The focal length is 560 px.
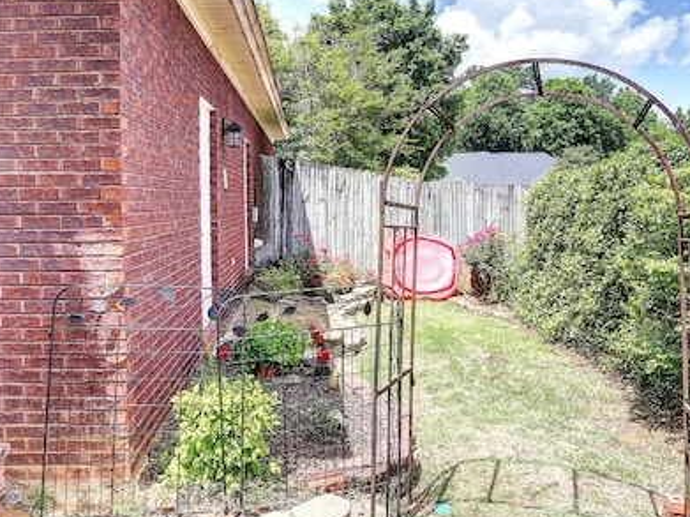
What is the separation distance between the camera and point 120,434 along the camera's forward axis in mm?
2962

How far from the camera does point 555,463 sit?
382 centimetres

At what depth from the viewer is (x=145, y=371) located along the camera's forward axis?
331cm

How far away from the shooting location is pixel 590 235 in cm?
607

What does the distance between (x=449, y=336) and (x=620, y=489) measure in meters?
3.41

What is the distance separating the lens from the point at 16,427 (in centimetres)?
294

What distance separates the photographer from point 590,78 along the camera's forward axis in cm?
5317

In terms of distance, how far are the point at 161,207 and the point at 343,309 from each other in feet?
14.7

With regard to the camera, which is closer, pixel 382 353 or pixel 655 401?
pixel 655 401

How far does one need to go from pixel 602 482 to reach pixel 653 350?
4.07ft

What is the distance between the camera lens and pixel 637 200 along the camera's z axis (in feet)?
15.9

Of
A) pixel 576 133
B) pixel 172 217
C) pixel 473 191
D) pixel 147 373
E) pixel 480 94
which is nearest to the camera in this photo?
pixel 147 373

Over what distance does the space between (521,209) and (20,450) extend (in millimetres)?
8165

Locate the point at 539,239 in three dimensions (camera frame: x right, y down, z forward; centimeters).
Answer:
(260, -28, 752)

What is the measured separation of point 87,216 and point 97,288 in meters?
0.37

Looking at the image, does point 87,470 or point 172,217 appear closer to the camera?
point 87,470

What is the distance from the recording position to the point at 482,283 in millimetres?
9341

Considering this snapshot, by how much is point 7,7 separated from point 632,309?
188 inches

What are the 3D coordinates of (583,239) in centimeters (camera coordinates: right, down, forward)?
(264, -23, 623)

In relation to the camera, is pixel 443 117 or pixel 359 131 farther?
pixel 359 131

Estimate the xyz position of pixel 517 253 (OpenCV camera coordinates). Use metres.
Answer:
(2.55, -0.10, 8.32)

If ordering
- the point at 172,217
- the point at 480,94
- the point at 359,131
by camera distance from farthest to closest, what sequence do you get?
the point at 480,94
the point at 359,131
the point at 172,217

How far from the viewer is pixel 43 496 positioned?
283cm
